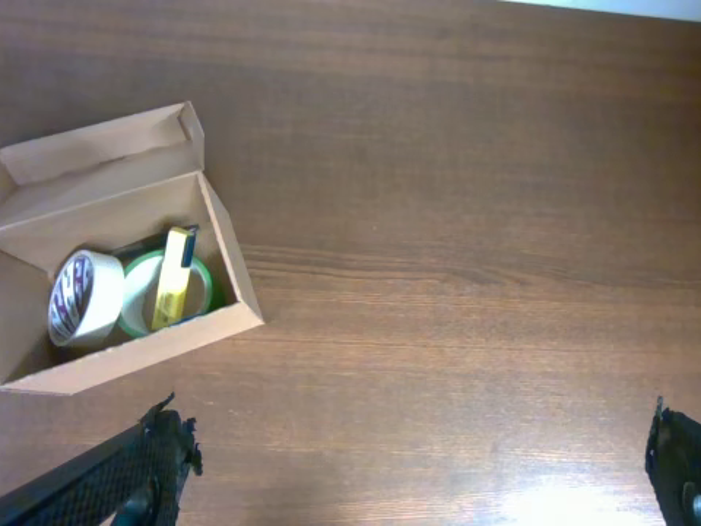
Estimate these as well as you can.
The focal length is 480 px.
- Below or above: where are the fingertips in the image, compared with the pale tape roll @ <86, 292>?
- Below.
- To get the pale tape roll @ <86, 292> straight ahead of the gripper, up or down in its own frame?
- Down.
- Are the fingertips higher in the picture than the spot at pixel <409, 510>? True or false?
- True.
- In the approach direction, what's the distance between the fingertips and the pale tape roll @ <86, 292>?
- About 30.0 cm.
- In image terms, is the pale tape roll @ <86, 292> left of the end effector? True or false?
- True.
